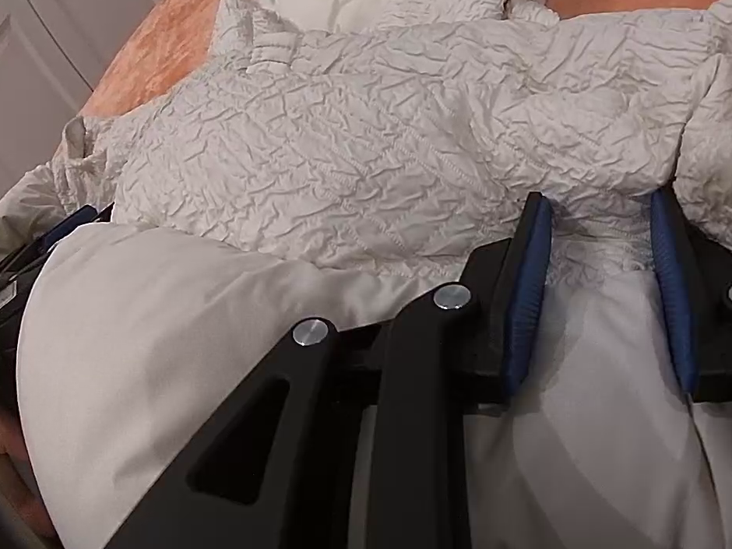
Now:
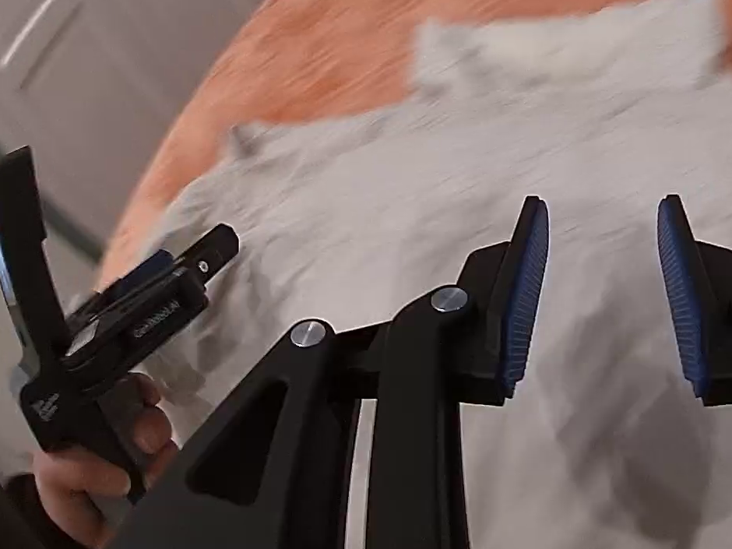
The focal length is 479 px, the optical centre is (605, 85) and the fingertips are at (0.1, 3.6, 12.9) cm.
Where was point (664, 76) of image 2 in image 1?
[449, 12]
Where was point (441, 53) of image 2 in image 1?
[225, 19]
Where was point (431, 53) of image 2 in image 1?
[220, 21]
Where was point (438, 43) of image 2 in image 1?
[225, 9]
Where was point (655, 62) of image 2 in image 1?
out of view
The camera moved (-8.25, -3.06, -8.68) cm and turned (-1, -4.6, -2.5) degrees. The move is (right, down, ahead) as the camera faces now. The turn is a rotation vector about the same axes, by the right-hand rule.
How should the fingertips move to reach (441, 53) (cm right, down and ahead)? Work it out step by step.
In image 1: (225, 19)
Lens distortion: too large to triangulate
Depth by eye ≈ 31.2 cm
Right of the camera ≈ -11.2 cm
Down from the camera ≈ -2.2 cm
Offset = (right, down, depth) − fingertips = (-11.2, -2.2, 31.2) − (0.1, 3.6, 12.9) = (-11.3, -5.8, 18.3) cm
Between the fingers? no
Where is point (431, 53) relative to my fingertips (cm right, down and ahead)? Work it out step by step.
In image 1: (220, 21)
Lens distortion: too large to triangulate
Depth by eye ≈ 31.4 cm
Right of the camera ≈ -11.9 cm
Down from the camera ≈ -2.2 cm
Offset = (right, down, depth) − fingertips = (-11.9, -2.2, 31.4) − (0.1, 3.6, 12.9) = (-12.0, -5.8, 18.5) cm
Between the fingers? no
